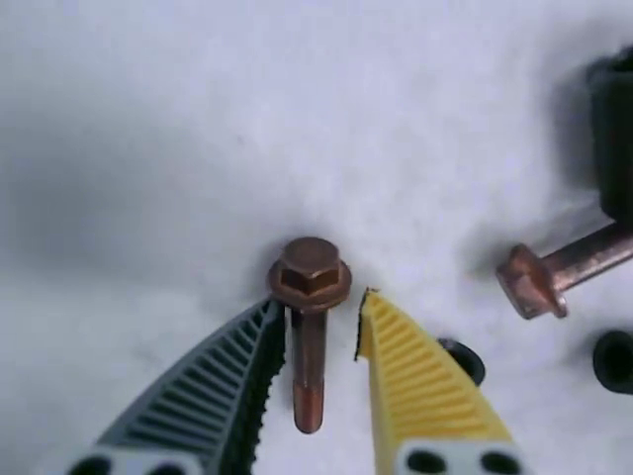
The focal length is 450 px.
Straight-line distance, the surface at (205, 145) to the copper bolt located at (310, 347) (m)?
0.058
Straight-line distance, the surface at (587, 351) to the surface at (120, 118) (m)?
0.149
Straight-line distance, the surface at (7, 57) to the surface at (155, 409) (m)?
0.078
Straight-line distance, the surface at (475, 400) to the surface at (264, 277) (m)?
0.061
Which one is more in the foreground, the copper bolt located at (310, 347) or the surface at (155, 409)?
surface at (155, 409)
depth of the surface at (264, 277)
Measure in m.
0.123
